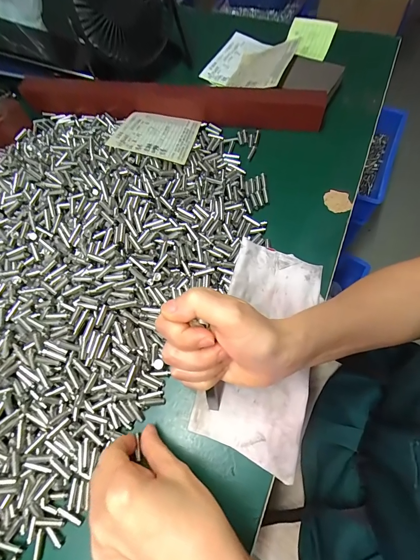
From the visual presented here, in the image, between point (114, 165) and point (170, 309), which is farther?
point (114, 165)

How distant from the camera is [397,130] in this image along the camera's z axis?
1.005 m

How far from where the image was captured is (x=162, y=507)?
17.9 cm

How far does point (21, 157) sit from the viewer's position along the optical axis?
1.118 feet

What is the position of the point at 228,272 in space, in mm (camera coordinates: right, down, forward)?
(19, -8, 303)

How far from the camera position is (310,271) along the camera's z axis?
0.299 meters

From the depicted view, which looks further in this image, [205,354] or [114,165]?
[114,165]

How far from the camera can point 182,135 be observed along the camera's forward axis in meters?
0.367

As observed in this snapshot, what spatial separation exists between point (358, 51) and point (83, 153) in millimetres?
485

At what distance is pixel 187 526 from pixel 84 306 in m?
0.181

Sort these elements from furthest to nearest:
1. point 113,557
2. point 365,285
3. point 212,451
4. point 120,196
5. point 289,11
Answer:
point 289,11 → point 120,196 → point 365,285 → point 212,451 → point 113,557

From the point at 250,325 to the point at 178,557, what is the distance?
0.134 metres

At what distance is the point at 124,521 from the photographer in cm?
17.3

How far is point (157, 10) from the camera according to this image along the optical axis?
0.408 m

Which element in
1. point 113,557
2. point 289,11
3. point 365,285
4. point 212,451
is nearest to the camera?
point 113,557

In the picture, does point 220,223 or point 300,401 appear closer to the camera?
point 300,401

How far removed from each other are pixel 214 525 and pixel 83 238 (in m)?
0.250

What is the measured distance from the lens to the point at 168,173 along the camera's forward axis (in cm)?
33.1

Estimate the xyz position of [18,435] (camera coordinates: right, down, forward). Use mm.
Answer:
(-157, 127, 249)

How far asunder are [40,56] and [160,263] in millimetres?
451

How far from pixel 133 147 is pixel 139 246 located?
0.402 feet

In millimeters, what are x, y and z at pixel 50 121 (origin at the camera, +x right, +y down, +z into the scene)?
(-221, -219, 420)

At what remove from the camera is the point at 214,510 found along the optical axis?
0.192 metres
